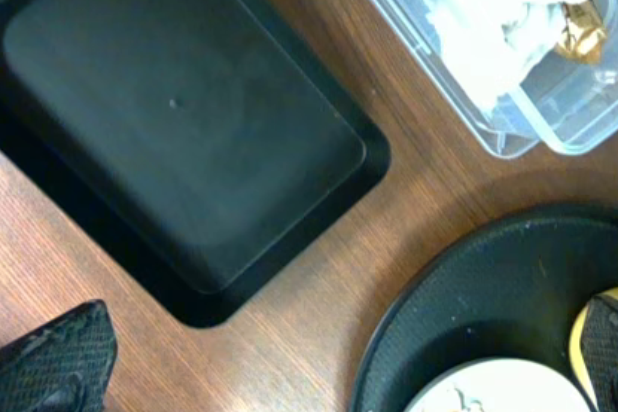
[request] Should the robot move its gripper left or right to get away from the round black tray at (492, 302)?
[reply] left
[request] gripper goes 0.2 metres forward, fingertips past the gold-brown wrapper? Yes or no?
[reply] no
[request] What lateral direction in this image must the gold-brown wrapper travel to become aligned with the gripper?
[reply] left
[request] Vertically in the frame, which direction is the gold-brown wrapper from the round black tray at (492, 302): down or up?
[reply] up
